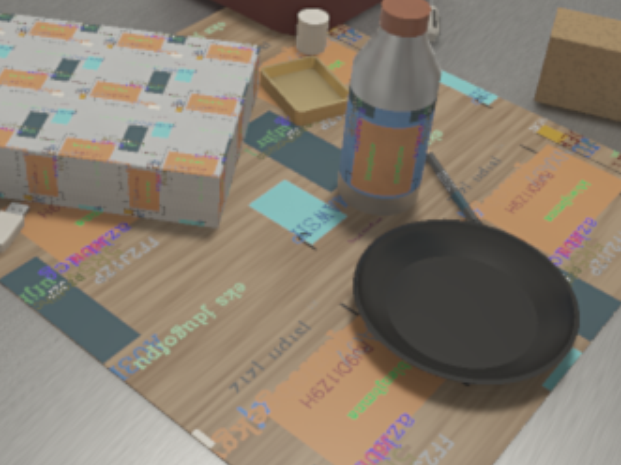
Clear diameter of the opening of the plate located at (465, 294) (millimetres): 128
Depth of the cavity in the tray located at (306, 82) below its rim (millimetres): 11
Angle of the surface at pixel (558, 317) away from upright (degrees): 57
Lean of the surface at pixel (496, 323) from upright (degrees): 90
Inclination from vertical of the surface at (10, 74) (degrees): 90
